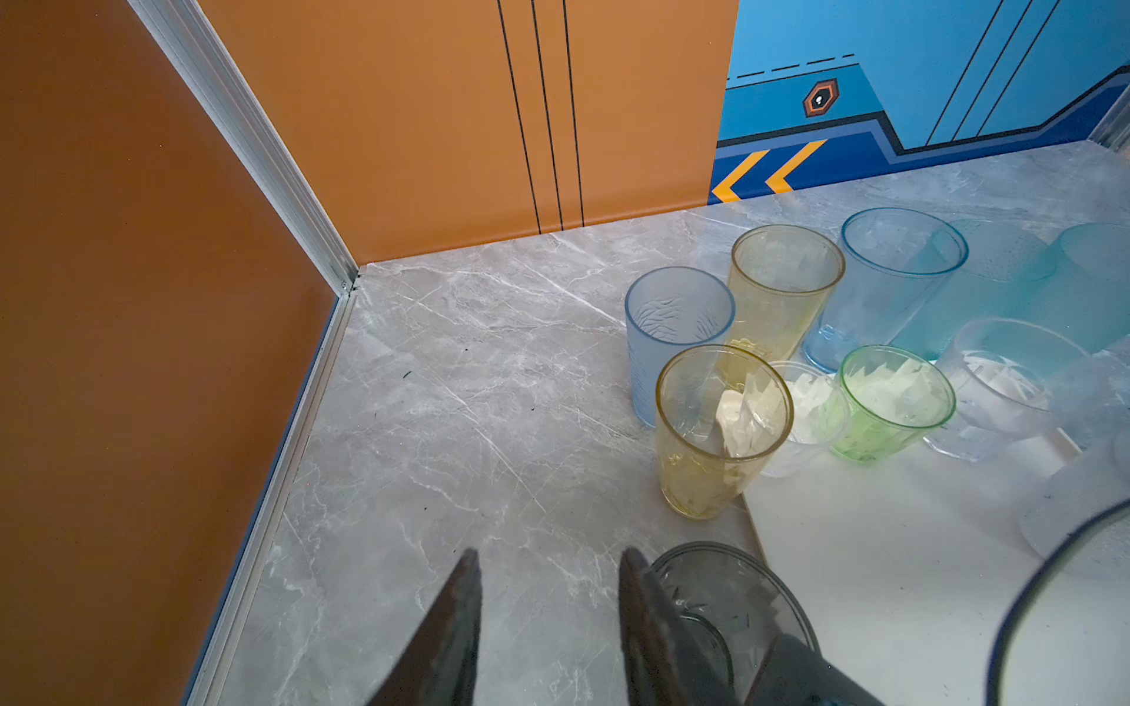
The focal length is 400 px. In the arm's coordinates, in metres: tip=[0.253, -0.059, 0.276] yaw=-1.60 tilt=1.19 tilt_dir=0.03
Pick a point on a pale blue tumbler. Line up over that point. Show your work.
Pale blue tumbler: pixel (904, 248)
Where the gripper would land: (591, 673)
Error right in the image ≈ 0.301 m
Error up in the image ≈ 0.267 m
Image right, in the arm's axes = (cos(yaw), sin(yaw)) = (cos(-1.60), sin(-1.60)) = (-0.029, -1.000)
Image up, in the arm's axes = (-sin(yaw), cos(yaw)) = (1.000, -0.029)
Move = error right · image right + error up · image up = 0.301 · (-0.029, -1.000) + 0.267 · (1.000, -0.029) = (0.258, -0.309) m
New position = tip + move = (0.253, -0.059) + (0.258, -0.309) = (0.511, -0.368) m
Distance to move = √(0.258² + (-0.309)²) = 0.403 m
Lined up before moving (within 0.02 m)? 0.403 ≥ 0.02, so no
